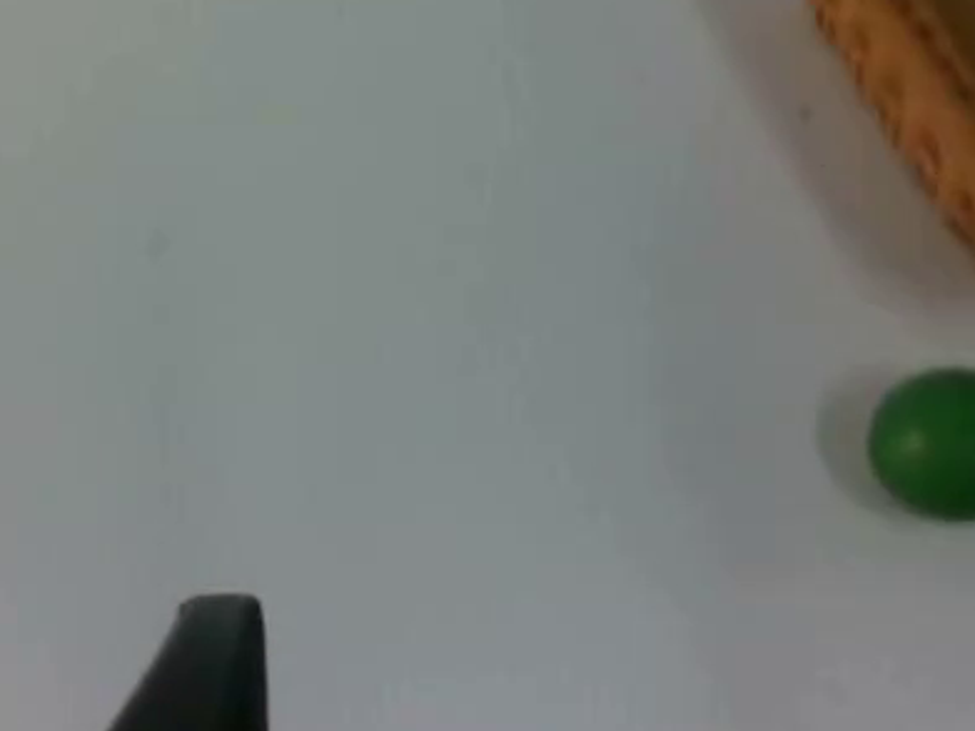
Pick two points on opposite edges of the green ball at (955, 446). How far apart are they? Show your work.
Physical size ≈ 4.2 cm
Edges: (955, 367), (955, 520)
Apparent size = 520 - 367 = 153 px
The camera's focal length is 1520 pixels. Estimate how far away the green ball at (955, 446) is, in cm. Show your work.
Distance from the camera = focal length × physical size / apparent size = 1520 × 4.2 / 153 = 41.7 cm
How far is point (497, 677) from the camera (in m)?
0.40
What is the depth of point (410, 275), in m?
0.46
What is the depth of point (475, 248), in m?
0.46
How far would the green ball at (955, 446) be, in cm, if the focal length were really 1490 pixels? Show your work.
Distance from the camera = focal length × physical size / apparent size = 1490 × 4.2 / 153 = 40.9 cm
